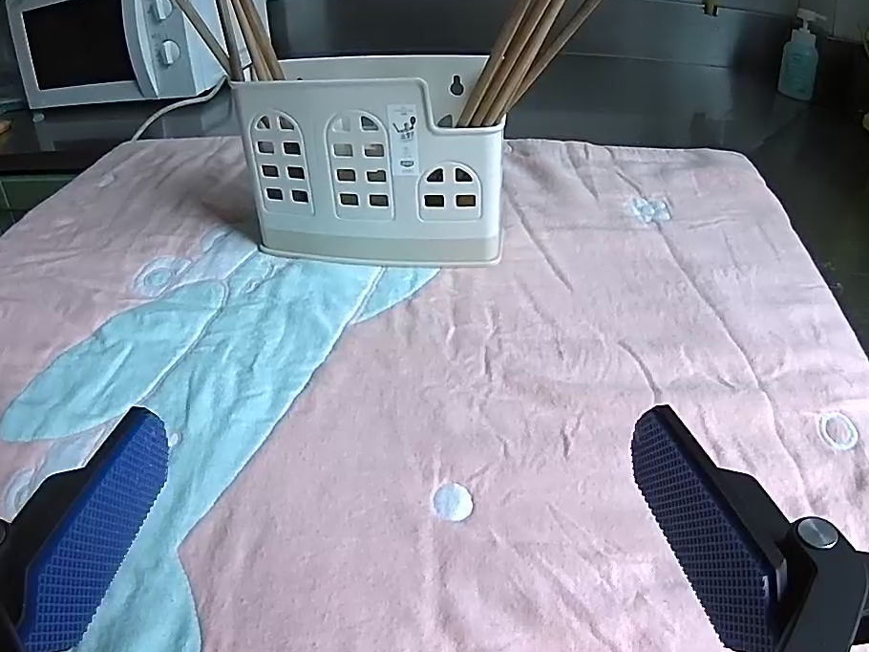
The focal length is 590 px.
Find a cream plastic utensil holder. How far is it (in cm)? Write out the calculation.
Location: (357, 174)
Edges: (246, 160), (500, 160)
Size in the image = 500 − 246 = 254 px
Physical size ≈ 19.0 cm
Distance = focal length × physical size ÷ size in the image = 590 × 19.0 ÷ 254 = 44.1 cm
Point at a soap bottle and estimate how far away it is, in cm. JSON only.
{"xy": [797, 66], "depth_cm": 82.2}
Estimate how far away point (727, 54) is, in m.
1.001
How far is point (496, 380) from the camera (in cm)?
33.6
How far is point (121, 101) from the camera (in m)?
0.957
